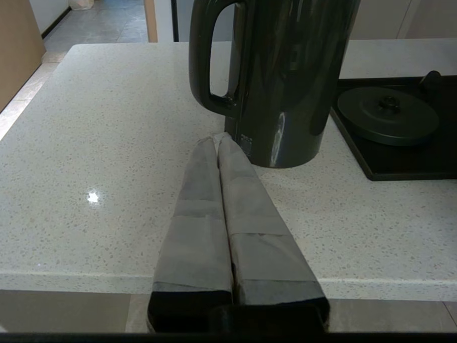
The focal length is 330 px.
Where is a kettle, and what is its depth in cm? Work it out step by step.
Location: (286, 72)
Opposite edges: (189, 75), (339, 75)
Apparent size = 339 - 189 = 150 px
Physical size ≈ 17.1 cm
Distance from the camera = focal length * physical size / apparent size = 330 * 17.1 / 150 = 37.6 cm
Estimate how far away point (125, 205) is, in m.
0.419
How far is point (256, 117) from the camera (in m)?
0.411
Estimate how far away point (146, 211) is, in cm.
41.0
